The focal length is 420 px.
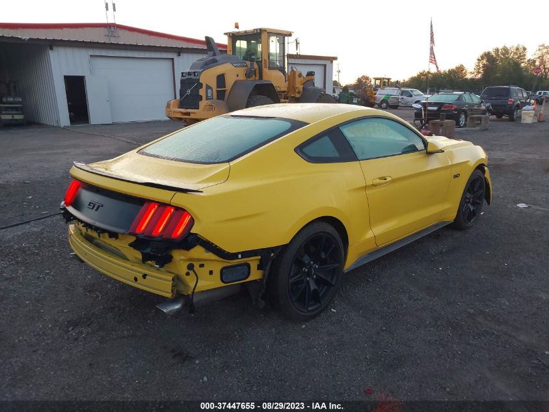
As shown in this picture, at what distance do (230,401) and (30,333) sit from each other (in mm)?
1574

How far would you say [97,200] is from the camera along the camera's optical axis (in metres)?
2.86

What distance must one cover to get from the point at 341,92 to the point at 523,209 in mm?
28585

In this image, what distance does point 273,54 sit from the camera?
1352 centimetres

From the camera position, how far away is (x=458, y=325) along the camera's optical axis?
3.07 meters

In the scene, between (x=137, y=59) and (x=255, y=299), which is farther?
(x=137, y=59)

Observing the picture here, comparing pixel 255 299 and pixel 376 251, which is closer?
pixel 255 299

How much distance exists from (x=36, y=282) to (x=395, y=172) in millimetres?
3248

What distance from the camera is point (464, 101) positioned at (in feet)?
57.0

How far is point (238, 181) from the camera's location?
105 inches

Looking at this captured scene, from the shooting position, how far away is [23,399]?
2.32 meters

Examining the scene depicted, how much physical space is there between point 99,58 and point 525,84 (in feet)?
179

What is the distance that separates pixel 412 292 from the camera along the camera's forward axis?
3.55 meters

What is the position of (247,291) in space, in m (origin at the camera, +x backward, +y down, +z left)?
(-2.98, 0.61, 0.19)

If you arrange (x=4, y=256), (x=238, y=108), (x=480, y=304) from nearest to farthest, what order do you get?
1. (x=480, y=304)
2. (x=4, y=256)
3. (x=238, y=108)

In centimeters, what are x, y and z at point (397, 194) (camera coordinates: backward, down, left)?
(-366, -10, -107)

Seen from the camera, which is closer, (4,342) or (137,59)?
(4,342)

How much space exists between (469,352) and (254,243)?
5.22ft

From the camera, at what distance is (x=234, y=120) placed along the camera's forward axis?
12.4 ft

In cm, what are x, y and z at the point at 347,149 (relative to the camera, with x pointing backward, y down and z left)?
(-338, -45, -59)

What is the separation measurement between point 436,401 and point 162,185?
2.00 metres

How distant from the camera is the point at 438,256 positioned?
4272 millimetres

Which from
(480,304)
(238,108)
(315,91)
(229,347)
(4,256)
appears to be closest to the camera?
(229,347)
